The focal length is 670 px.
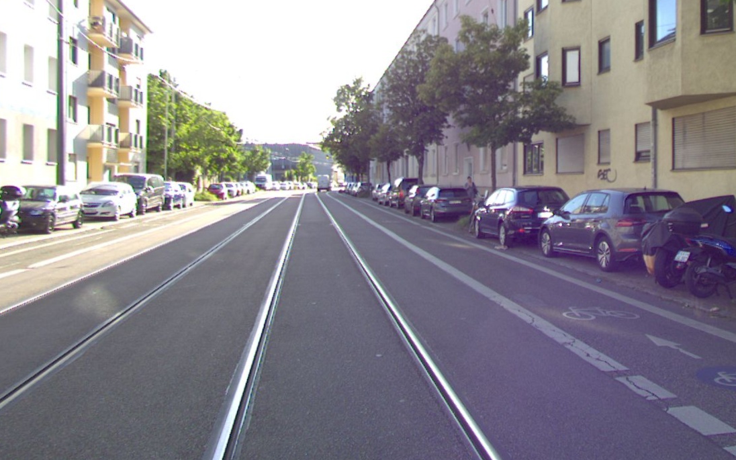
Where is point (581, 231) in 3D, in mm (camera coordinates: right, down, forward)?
(3999, 36, 12144)

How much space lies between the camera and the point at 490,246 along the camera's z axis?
17779 millimetres

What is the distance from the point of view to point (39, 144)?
30.3m

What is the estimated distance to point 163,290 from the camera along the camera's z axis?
10.4m

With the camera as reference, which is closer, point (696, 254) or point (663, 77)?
point (696, 254)

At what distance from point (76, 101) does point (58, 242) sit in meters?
16.8

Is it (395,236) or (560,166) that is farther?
(560,166)

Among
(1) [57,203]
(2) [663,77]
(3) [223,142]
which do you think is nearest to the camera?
(2) [663,77]

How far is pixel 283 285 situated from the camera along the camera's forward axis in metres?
10.5

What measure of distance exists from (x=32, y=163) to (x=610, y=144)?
77.0 ft

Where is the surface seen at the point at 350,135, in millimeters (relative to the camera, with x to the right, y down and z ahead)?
(-1676, -9744, 70912)

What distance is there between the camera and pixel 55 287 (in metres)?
10.8

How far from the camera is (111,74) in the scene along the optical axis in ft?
135

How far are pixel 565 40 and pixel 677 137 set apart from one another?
6.58 meters

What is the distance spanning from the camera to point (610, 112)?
18.7 meters

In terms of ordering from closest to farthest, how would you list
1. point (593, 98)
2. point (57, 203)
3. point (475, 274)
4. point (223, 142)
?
point (475, 274)
point (593, 98)
point (57, 203)
point (223, 142)

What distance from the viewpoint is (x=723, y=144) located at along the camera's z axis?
44.1 feet

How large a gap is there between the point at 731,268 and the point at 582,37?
13572 mm

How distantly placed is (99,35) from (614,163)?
2881cm

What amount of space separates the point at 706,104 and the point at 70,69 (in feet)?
99.3

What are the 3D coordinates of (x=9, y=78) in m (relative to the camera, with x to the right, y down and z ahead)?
(-13.42, -5.65, 27.08)

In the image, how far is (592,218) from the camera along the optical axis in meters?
11.8
